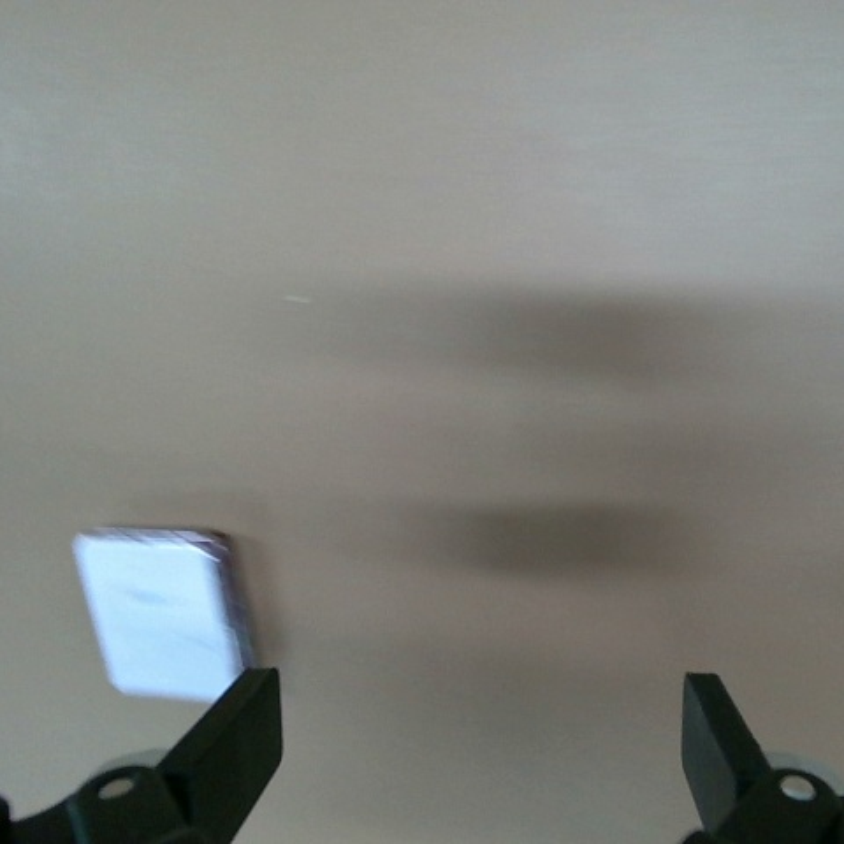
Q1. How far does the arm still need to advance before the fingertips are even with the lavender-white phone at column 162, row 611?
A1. ~6.6 inches.

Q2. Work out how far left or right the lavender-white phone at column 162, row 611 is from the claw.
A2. Left by 6.7 inches.

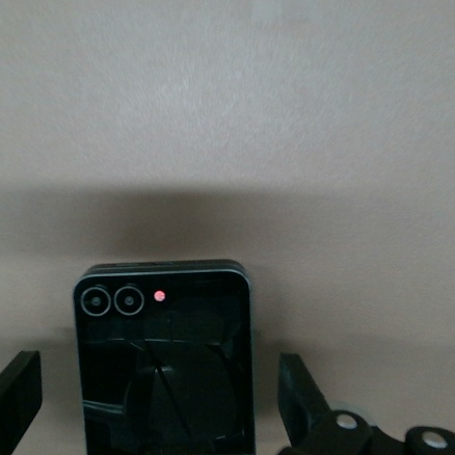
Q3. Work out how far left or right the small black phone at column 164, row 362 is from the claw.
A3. Right by 0.1 inches.

